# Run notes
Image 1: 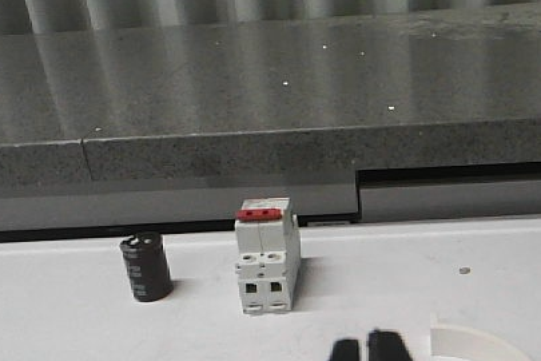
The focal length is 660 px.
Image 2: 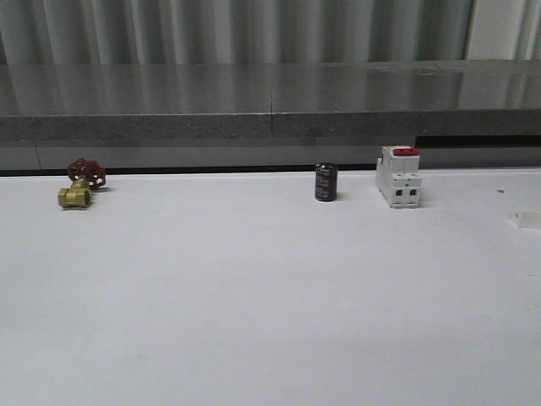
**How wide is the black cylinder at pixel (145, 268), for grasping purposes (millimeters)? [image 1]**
Around 30 millimetres.

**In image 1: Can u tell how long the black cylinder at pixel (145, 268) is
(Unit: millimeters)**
Around 53 millimetres.

